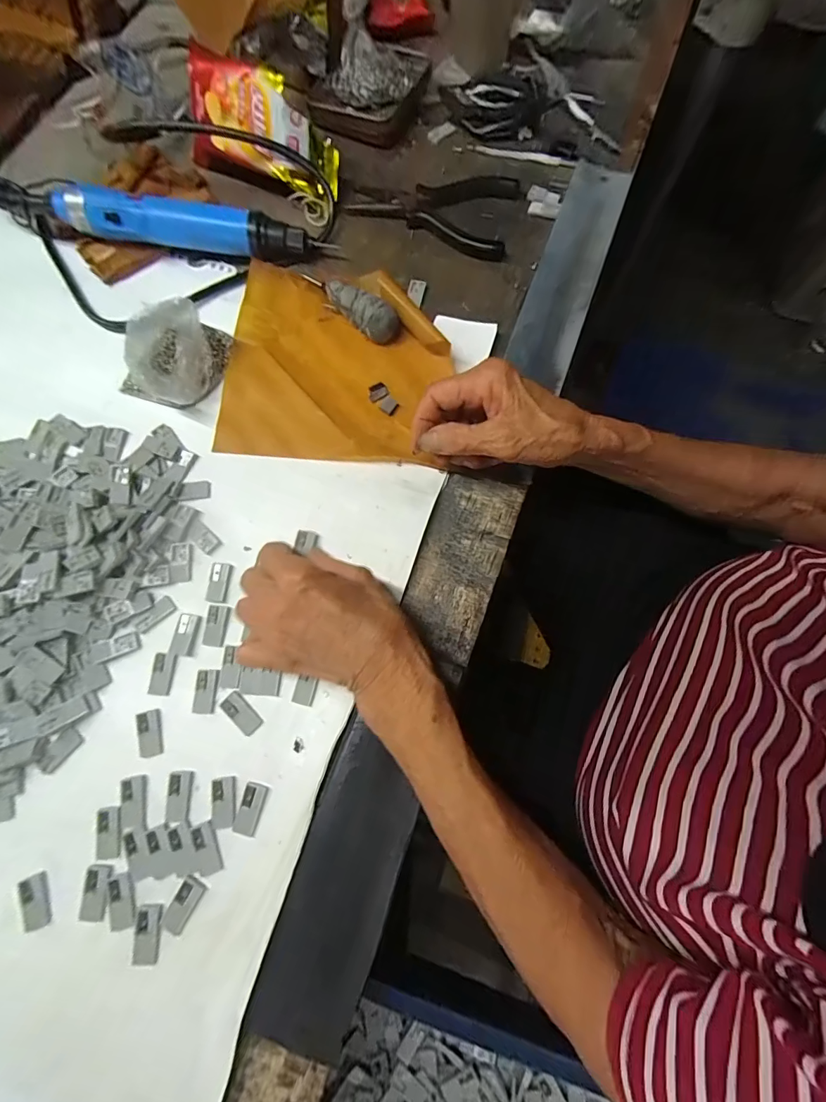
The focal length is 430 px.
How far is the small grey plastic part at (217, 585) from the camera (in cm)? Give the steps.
Edges: (223, 563), (215, 603)
Physical size: about 2.9 cm
Apparent size = sqrt((223 - 215)^2 + (603 - 563)^2) = 41 px
Distance from the camera = focal length * physical size / apparent size = 430 * 2.9 / 41 = 30.4 cm
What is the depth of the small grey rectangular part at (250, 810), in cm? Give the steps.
Edges: (259, 783), (241, 835)
Physical size: about 3.4 cm
Apparent size = sqrt((259 - 241)^2 + (835 - 783)^2) = 55 px
Distance from the camera = focal length * physical size / apparent size = 430 * 3.4 / 55 = 26.6 cm
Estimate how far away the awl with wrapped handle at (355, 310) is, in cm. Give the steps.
Edges: (303, 274), (386, 345)
Physical size: about 9.0 cm
Apparent size = sqrt((386 - 303)^2 + (345 - 274)^2) = 109 px
Distance from the camera = focal length * physical size / apparent size = 430 * 9.0 / 109 = 35.5 cm
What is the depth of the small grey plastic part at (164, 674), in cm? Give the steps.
Edges: (167, 652), (158, 696)
Physical size: about 3.0 cm
Apparent size = sqrt((167 - 158)^2 + (696 - 652)^2) = 45 px
Distance from the camera = focal length * physical size / apparent size = 430 * 3.0 / 45 = 28.7 cm
